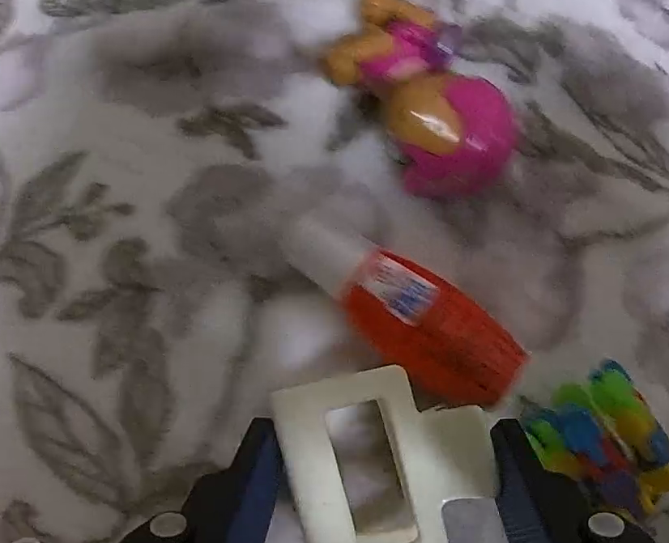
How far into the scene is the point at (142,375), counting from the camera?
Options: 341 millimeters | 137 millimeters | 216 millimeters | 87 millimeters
137 millimeters
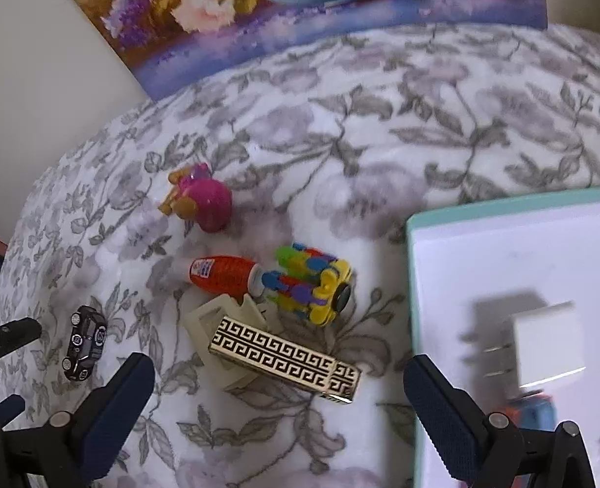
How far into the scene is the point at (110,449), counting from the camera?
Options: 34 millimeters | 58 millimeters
58 millimeters
